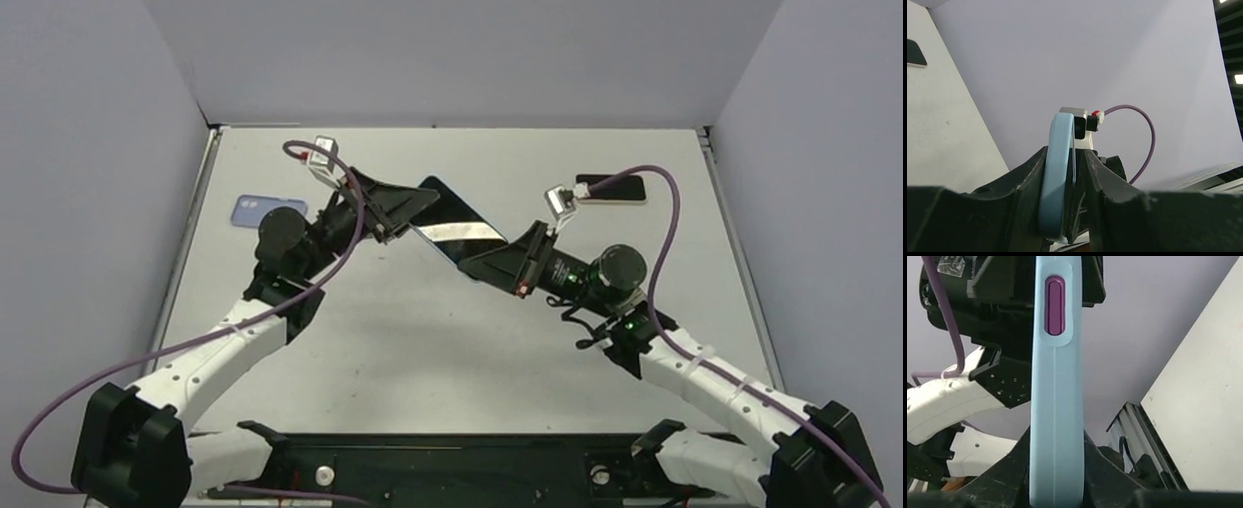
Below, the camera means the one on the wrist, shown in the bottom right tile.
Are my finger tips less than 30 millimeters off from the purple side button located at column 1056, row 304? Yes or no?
No
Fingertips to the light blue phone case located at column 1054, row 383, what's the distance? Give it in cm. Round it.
I estimate 7 centimeters.
